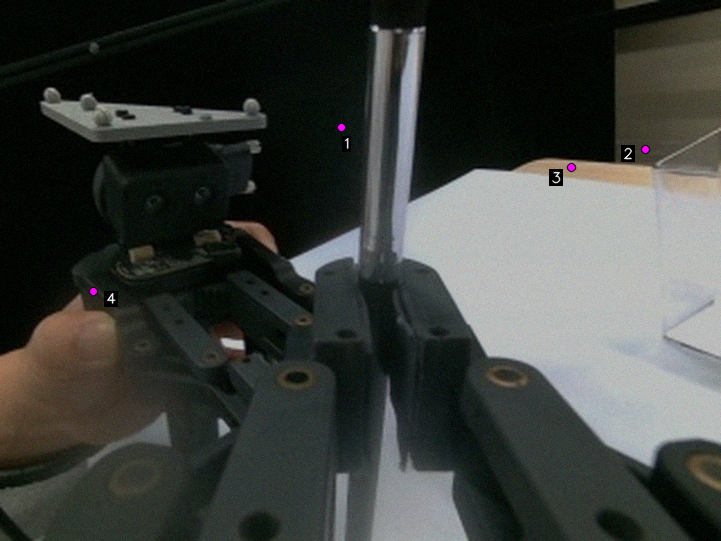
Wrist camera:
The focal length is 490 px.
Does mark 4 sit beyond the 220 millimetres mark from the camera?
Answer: No
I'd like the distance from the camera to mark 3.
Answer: About 604 millimetres
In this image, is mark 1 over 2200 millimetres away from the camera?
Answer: No
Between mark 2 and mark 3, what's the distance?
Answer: About 1155 millimetres
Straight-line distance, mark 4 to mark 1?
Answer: About 904 millimetres
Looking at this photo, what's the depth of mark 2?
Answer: About 1549 millimetres
